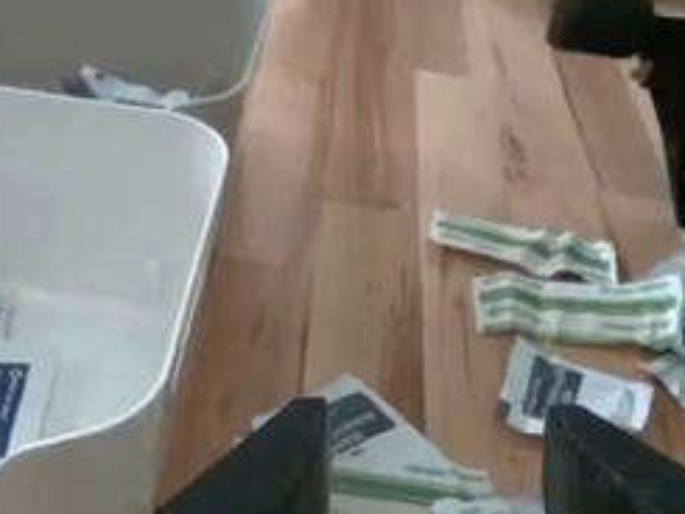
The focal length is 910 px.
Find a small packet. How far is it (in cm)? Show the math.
Position in the image: (546, 381)
Endpoints: (504, 378), (641, 429)
Size in pixels = √((641 − 504)² + (429 − 378)²) = 146 px
Actual size ≈ 5.2 cm
Distance from the camera = focal length × actual size ÷ size in pixels = 910 × 5.2 ÷ 146 = 32.4 cm
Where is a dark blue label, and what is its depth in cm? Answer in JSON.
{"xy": [1, 378], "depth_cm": 28.9}
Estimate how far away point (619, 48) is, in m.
0.394
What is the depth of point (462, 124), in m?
0.482
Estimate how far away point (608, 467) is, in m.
0.086
